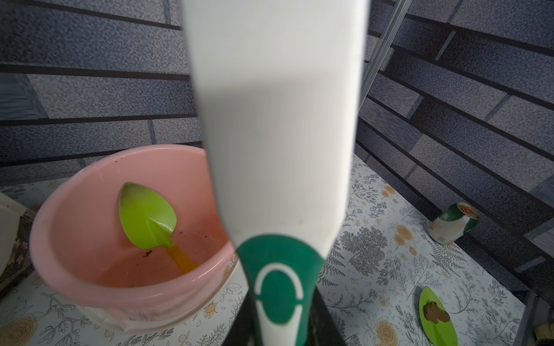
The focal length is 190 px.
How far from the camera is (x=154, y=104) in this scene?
463 mm

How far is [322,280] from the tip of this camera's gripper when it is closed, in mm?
359

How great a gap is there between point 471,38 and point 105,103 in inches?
36.41

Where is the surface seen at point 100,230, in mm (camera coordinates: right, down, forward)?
(-245, 75, 265)

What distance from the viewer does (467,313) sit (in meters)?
0.430

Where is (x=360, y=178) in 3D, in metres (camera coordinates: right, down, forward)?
(0.290, 0.024, 0.702)

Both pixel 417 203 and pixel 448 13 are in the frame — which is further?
pixel 417 203

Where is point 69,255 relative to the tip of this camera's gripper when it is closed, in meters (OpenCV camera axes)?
(-0.221, 0.031, 0.108)

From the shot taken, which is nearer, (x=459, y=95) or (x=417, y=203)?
(x=459, y=95)

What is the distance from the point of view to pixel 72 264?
0.202 metres

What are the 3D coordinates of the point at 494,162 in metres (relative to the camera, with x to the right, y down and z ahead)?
(0.590, -0.025, 0.534)

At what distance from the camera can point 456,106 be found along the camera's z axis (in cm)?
58.0

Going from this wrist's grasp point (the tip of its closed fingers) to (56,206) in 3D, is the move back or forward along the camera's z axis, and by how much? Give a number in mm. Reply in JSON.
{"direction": "forward", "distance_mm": 106}

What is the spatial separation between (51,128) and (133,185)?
0.270m

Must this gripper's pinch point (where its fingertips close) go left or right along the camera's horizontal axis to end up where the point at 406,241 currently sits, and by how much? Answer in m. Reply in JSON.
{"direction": "right", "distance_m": 0.352}

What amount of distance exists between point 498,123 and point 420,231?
336mm

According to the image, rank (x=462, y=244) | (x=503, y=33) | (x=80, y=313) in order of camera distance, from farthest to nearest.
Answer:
(x=462, y=244)
(x=503, y=33)
(x=80, y=313)

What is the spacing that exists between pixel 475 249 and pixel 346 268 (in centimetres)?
47.8

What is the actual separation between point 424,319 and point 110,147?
776 mm

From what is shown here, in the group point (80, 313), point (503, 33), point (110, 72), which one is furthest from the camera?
point (503, 33)

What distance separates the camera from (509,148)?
0.507 meters

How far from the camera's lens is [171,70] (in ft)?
1.446

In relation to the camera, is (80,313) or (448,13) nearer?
(80,313)

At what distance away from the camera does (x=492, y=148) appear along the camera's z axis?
0.532m

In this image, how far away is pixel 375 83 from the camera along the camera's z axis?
77.3 cm

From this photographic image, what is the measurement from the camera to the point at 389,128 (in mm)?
754

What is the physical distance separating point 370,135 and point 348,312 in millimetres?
658
